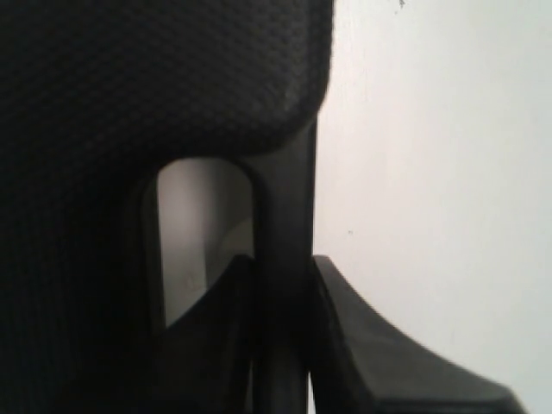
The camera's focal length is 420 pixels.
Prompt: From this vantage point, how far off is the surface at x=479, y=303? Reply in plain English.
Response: Looks like 17.0 cm.

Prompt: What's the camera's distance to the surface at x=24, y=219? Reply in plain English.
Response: Estimated at 8.2 cm.

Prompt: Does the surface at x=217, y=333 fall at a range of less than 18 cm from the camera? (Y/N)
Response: Y

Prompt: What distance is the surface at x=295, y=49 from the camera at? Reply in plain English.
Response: Depth: 8.0 cm.

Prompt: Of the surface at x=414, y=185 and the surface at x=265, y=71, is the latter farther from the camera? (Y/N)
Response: N

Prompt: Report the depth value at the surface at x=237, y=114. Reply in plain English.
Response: Roughly 8.1 cm from the viewpoint.

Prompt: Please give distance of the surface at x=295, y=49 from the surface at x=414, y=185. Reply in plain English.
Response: That's roughly 8.8 cm.

